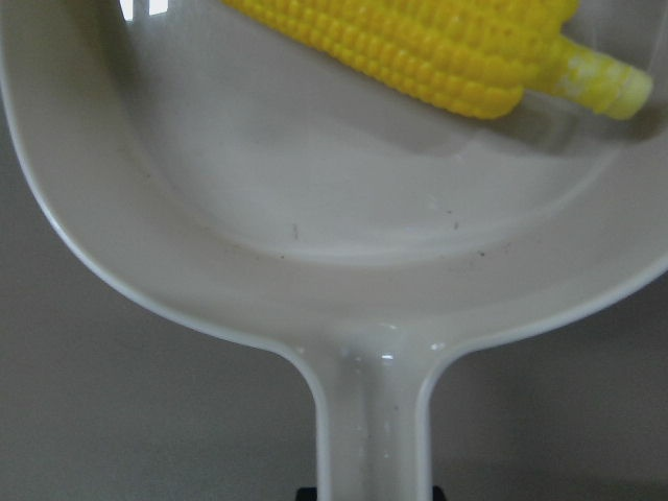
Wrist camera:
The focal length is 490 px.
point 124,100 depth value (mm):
194
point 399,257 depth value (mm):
178
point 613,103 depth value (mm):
146
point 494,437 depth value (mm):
200
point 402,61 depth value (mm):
147
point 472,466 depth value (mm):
202
